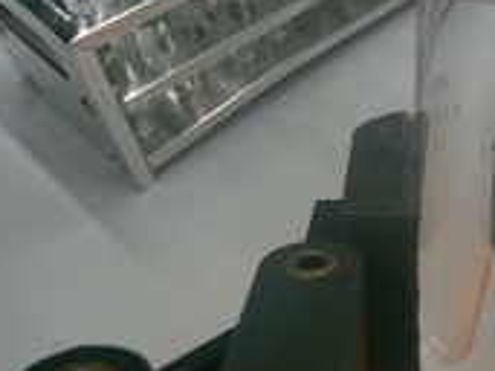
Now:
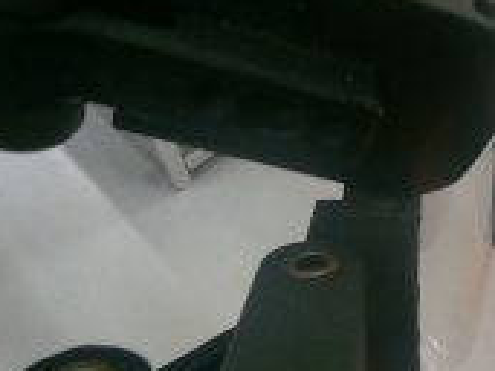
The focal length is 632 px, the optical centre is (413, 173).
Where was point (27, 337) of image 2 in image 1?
[3, 331]
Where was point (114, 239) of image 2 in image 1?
[85, 238]
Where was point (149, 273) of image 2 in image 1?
[118, 268]
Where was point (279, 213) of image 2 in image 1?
[241, 208]
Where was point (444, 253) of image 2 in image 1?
moved
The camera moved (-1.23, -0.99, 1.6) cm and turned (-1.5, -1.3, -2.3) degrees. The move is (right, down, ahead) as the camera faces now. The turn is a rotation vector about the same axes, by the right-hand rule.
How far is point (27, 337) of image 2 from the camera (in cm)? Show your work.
In image 1: (3, 331)
Lens distortion: small
Without the rotation = (3, 331) rotated by (1.5, 1.3, 2.3) degrees = (20, 295)
Shift in y = 295 − 337 = -42 px
Pixels from centre = 295 − 173 = 122 px
Depth = (focal length × move down − pixels from centre × move ahead) / shift = (632 × (-0.99) − 122 × 1.6) / (-42) = (-625.68 − 195.2) / (-42) = -820.88 / (-42) = 19.5 cm
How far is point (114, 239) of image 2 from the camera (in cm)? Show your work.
In image 1: (85, 238)
Lens distortion: small
Without the rotation = (85, 238) rotated by (1.5, 1.3, 2.3) degrees = (102, 208)
Shift in y = 208 − 239 = -31 px
Pixels from centre = 208 − 173 = 35 px
Depth = (focal length × move down − pixels from centre × move ahead) / shift = (632 × (-0.99) − 35 × 1.6) / (-31) = (-625.68 − 56) / (-31) = -681.68 / (-31) = 22.0 cm
